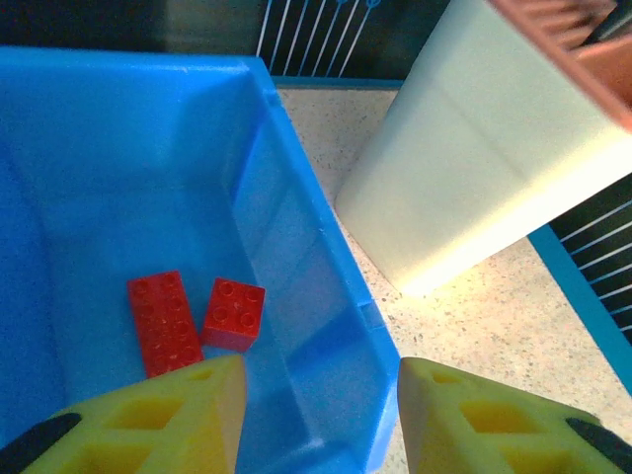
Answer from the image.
the surface at x=564, y=347 distance from viewpoint: 0.359 metres
nearer item, the surface at x=154, y=379 vs the surface at x=28, y=45: the surface at x=154, y=379
the surface at x=249, y=370 observed depth: 0.249 metres
